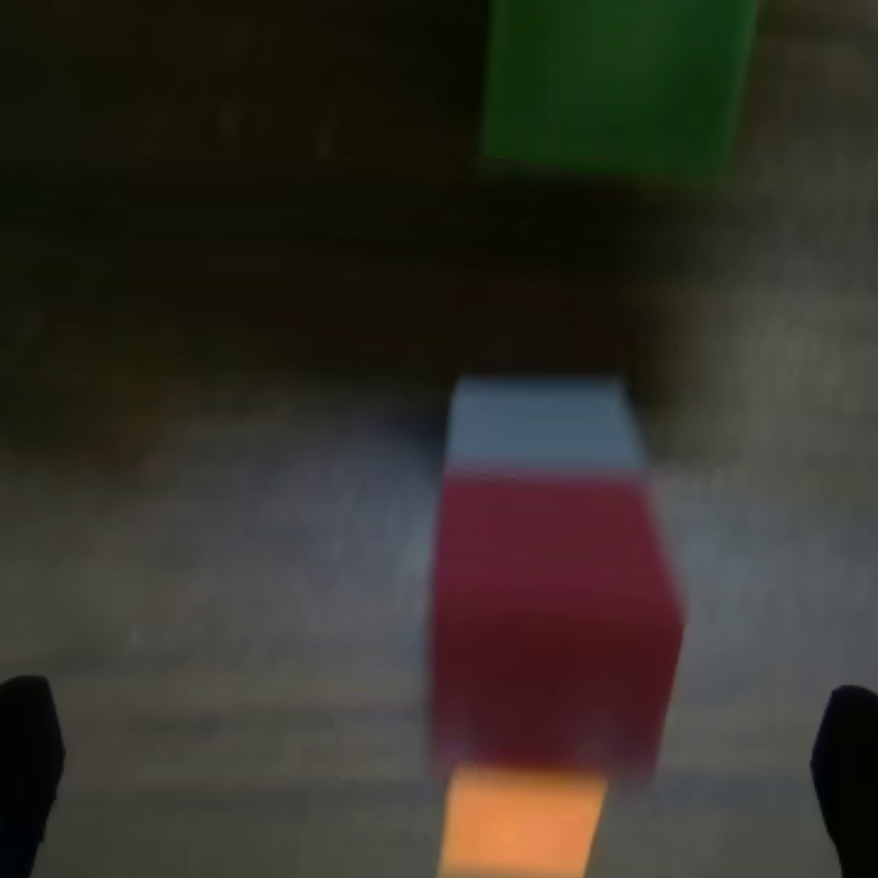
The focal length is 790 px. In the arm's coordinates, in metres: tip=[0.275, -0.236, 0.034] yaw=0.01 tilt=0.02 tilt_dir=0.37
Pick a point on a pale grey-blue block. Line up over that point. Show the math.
Pale grey-blue block: pixel (542, 423)
Going straight down, the gripper lands at: (440, 534)
Error right in the image ≈ 0.014 m
Error up in the image ≈ 0.028 m
Image right, in the arm's axes = (cos(yaw), sin(yaw)) = (cos(0.01), sin(0.01)) = (1.000, 0.010)
Image up, in the arm's axes = (-sin(yaw), cos(yaw)) = (-0.010, 1.000)
Move = error right * image right + error up * image up = 0.014 * (1.000, 0.010) + 0.028 * (-0.010, 1.000) = (0.014, 0.028) m
Goal = tip + move = (0.275, -0.236) + (0.014, 0.028) = (0.289, -0.208) m
Length of the move = sqrt(0.014^2 + 0.028^2) = 0.031 m
Lined up to begin with (within 0.02 m)? 0.031 >= 0.02, so no
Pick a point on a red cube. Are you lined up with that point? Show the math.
Red cube: pixel (554, 613)
Going straight down, the gripper lands at: (440, 534)
Error right in the image ≈ 0.012 m
Error up in the image ≈ 0.026 m, after correcting for the viewing angle (in raw pixels, the point is below the landing spot)
Image right, in the arm's axes = (cos(yaw), sin(yaw)) = (cos(0.01), sin(0.01)) = (1.000, 0.010)
Image up, in the arm's axes = (-sin(yaw), cos(yaw)) = (-0.010, 1.000)
Move = error right * image right + error up * image up = 0.012 * (1.000, 0.010) + 0.026 * (-0.010, 1.000) = (0.012, 0.026) m
Goal = tip + move = (0.275, -0.236) + (0.012, 0.026) = (0.287, -0.210) m
Length of the move = sqrt(0.012^2 + 0.026^2) = 0.029 m
Lined up (within 0.02 m)? 0.029 >= 0.02, so no
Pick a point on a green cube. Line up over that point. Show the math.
Green cube: pixel (615, 86)
Going straight down, the gripper lands at: (440, 534)
Error right in the image ≈ 0.019 m
Error up in the image ≈ 0.071 m
Image right, in the arm's axes = (cos(yaw), sin(yaw)) = (cos(0.01), sin(0.01)) = (1.000, 0.010)
Image up, in the arm's axes = (-sin(yaw), cos(yaw)) = (-0.010, 1.000)
Move = error right * image right + error up * image up = 0.019 * (1.000, 0.010) + 0.071 * (-0.010, 1.000) = (0.018, 0.071) m
Goal = tip + move = (0.275, -0.236) + (0.018, 0.071) = (0.293, -0.165) m
Length of the move = sqrt(0.018^2 + 0.071^2) = 0.073 m
Lined up to begin with (within 0.02 m)? 0.073 >= 0.02, so no
